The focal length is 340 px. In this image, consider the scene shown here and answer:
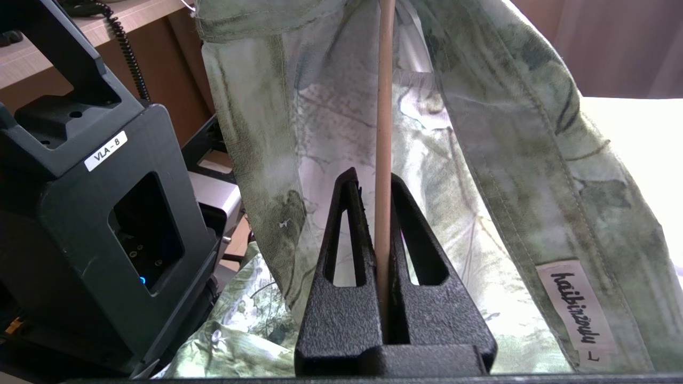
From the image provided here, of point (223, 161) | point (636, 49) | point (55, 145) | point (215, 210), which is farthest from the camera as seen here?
point (636, 49)

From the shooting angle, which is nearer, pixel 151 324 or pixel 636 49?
pixel 151 324

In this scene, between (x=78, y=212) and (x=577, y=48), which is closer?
(x=78, y=212)

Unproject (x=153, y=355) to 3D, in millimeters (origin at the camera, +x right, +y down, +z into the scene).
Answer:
(-219, 187, 391)

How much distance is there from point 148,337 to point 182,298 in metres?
0.060

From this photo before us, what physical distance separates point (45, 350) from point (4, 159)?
0.257m

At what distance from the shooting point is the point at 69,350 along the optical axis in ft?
1.162

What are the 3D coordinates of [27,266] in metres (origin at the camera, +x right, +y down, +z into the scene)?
(-0.253, 0.059, 0.271)

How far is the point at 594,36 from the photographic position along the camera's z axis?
124.0 cm

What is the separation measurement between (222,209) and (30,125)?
0.289 metres

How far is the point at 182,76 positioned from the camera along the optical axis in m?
1.774

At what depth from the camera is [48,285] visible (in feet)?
0.934

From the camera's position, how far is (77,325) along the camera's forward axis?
1.105ft

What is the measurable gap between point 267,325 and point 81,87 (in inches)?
10.40

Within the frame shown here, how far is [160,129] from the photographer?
1.001ft

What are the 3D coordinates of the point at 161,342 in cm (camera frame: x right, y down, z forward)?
(-21.4, 17.6, 40.0)

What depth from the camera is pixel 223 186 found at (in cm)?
53.8

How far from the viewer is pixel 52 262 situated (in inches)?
9.89

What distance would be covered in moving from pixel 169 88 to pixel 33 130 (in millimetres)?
1698

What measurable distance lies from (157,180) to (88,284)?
0.103m

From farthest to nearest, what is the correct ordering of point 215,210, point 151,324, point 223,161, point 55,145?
point 223,161, point 215,210, point 151,324, point 55,145

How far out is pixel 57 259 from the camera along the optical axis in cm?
24.6
